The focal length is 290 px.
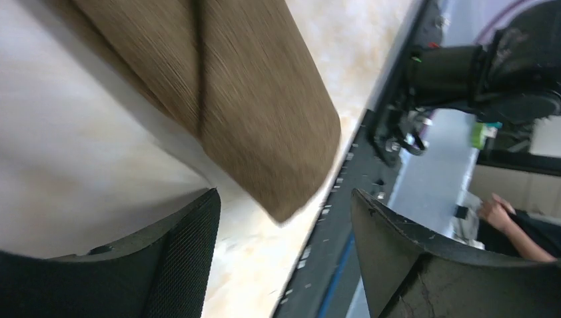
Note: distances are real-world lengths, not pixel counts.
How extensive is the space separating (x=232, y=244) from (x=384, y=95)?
0.672ft

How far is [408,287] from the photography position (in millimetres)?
79

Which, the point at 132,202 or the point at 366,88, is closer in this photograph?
the point at 132,202

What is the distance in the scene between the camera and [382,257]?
9.9cm

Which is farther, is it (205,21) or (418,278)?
(205,21)

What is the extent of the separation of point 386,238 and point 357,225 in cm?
3.9

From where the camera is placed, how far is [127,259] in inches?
2.52

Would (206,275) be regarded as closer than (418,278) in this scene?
No

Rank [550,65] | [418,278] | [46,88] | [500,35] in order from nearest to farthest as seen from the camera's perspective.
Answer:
[418,278] → [46,88] → [550,65] → [500,35]

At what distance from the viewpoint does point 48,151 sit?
3.96 inches

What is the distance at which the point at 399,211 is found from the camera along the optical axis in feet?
1.218

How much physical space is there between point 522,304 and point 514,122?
0.262 meters

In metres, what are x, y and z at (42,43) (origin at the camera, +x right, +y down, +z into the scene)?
(-0.078, -0.038, 0.095)

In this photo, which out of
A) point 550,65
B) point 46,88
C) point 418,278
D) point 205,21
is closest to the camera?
point 418,278

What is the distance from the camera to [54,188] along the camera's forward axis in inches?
4.08

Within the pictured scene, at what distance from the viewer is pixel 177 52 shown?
0.114m

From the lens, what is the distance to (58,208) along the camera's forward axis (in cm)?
10.5

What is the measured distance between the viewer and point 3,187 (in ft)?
0.308

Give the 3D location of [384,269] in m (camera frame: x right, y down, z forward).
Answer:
(0.036, 0.038, 0.097)

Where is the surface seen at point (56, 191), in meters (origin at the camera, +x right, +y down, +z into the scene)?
(-0.081, 0.012, 0.104)

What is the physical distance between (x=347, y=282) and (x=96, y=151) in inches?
10.20

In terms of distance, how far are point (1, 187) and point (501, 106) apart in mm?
316
